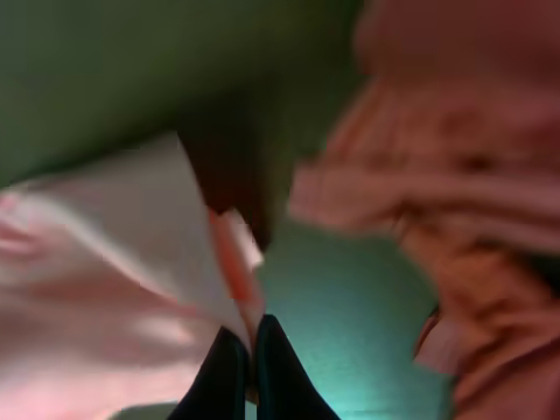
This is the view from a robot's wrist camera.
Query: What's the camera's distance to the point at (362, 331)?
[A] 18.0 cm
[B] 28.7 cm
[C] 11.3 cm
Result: [B] 28.7 cm
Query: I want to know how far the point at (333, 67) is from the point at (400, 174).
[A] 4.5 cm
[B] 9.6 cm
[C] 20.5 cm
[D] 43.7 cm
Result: [B] 9.6 cm
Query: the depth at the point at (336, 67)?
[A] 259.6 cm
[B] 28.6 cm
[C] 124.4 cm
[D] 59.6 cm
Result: [B] 28.6 cm
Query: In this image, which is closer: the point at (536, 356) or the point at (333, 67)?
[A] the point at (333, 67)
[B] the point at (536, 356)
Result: [B] the point at (536, 356)
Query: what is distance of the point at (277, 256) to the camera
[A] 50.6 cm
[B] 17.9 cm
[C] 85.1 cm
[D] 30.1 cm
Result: [D] 30.1 cm
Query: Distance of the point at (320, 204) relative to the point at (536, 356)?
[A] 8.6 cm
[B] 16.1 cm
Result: [B] 16.1 cm
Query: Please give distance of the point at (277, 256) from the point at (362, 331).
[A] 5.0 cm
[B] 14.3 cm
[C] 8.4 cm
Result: [C] 8.4 cm
